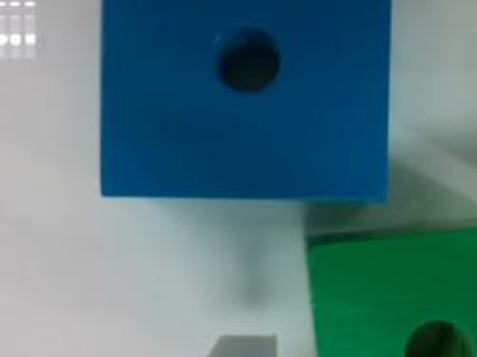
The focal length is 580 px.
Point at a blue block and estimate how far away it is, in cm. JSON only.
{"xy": [246, 78], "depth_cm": 16.3}
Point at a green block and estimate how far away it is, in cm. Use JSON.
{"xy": [457, 295], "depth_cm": 14.4}
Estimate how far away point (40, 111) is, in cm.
16.9
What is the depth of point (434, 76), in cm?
17.1
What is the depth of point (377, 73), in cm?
14.2
